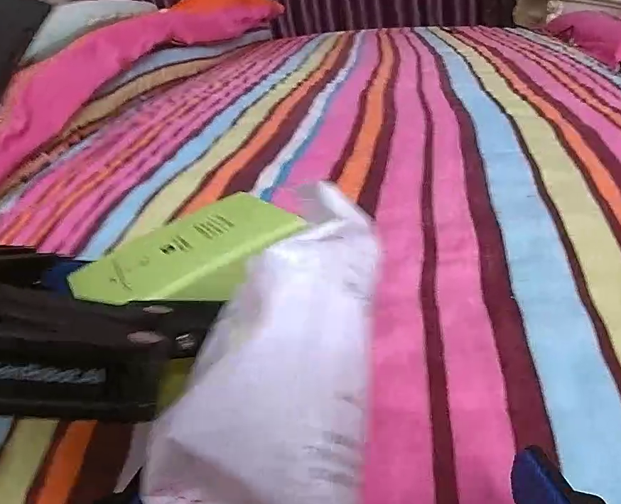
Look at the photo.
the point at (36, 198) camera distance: 0.43 m
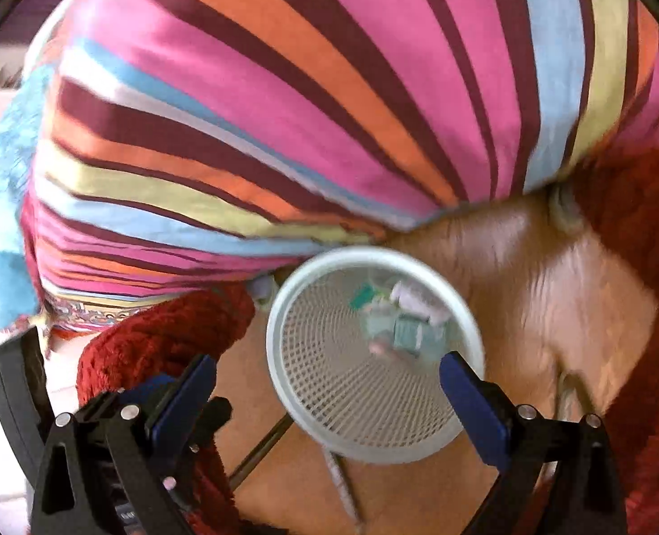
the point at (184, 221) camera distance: 0.18 m
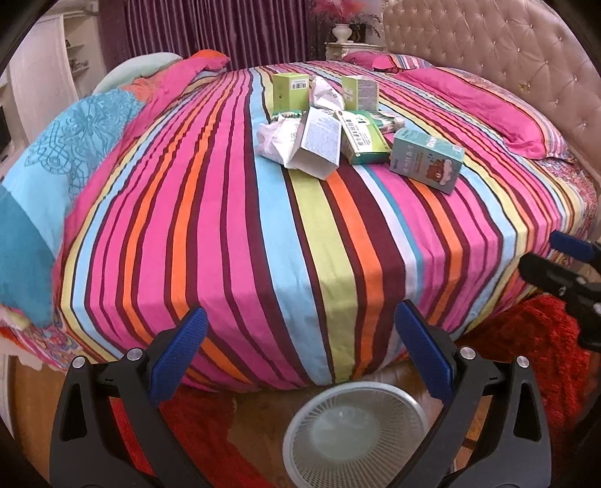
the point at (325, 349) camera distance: 0.24 m
